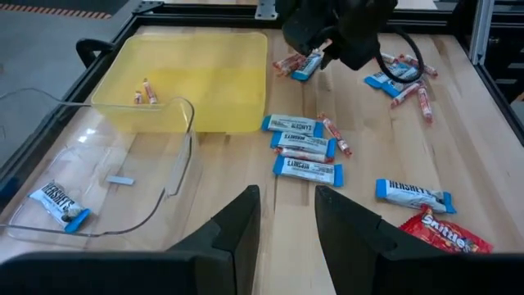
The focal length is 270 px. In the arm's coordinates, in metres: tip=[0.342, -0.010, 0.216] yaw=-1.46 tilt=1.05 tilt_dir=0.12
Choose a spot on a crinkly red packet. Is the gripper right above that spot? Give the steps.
Crinkly red packet: at (439, 233)
Where the gripper would land: below the image
Gap right in the image ≈ 0.188 m
Gap up in the image ≈ 0.067 m
Image right, in the arm's axes = (cos(yaw), sin(yaw)) = (cos(-1.46), sin(-1.46)) = (0.111, -0.994)
Image up, in the arm's axes = (-sin(yaw), cos(yaw)) = (0.994, 0.111)
Move = gap right × image right + gap up × image up = 0.188 × (0.111, -0.994) + 0.067 × (0.994, 0.111) = (0.087, -0.179) m
Target = tip + move = (0.342, -0.010) + (0.087, -0.179) = (0.429, -0.189) m
Distance to move = √(0.087² + (-0.179)²) = 0.199 m
Lined up (within 0.02 m)? 0.199 ≥ 0.02, so no
